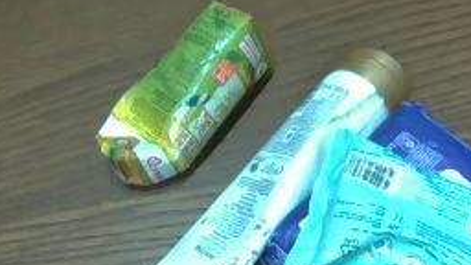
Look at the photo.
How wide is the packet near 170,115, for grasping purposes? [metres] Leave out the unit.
0.059
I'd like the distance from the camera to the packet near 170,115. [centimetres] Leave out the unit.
38.9
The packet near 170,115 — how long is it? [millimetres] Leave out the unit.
134
